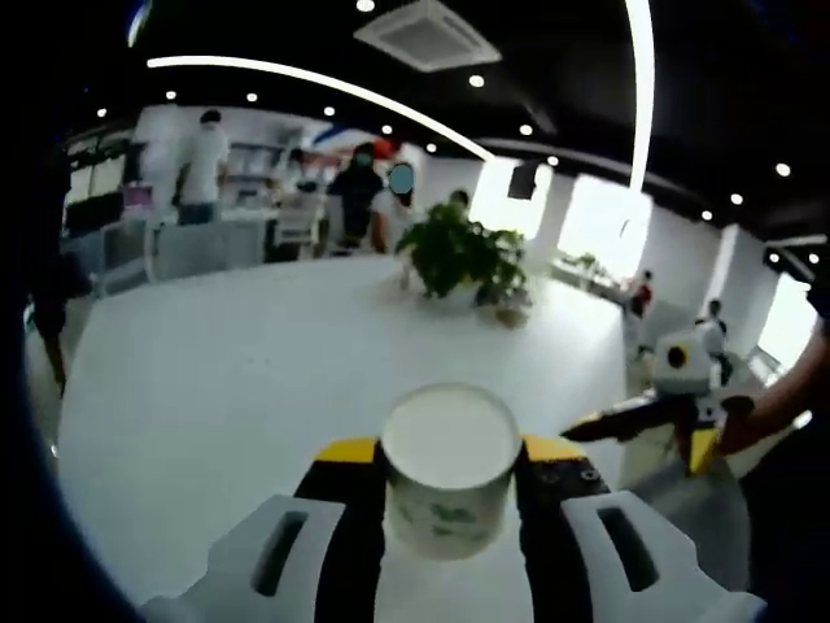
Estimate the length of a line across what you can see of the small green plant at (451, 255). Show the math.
Real span ≈ 39.0 cm
Endpoints: (404, 235), (523, 286)
Span in pixels = √((523 − 404)² + (286 − 235)²) = 129 px
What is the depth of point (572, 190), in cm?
454.6
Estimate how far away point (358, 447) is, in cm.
9.8
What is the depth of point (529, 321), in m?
0.93
